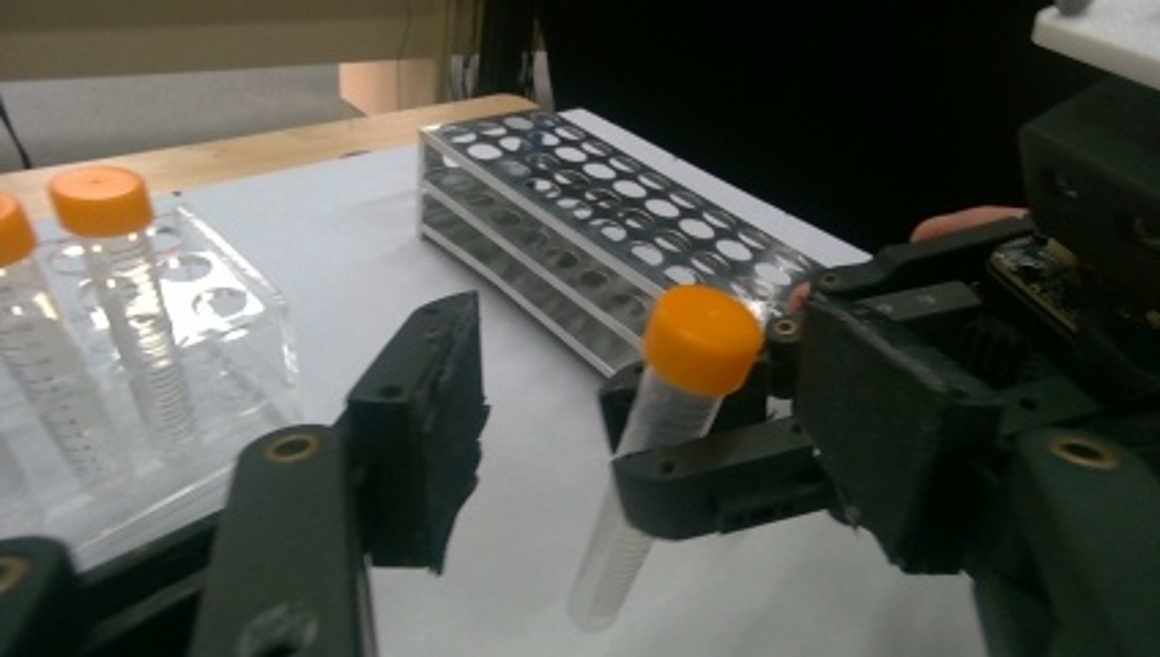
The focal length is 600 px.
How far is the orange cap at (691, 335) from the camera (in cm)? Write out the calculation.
Physical size: about 2.0 cm
Edge pixels: (652, 316), (750, 365)
Size in pixels = sqrt((750 - 652)^2 + (365 - 316)^2) = 110 px
Depth = focal length * physical size / size in pixels = 600 * 2.0 / 110 = 10.9 cm
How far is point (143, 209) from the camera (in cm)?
16.1
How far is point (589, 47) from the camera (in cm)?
136.4
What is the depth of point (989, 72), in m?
0.839
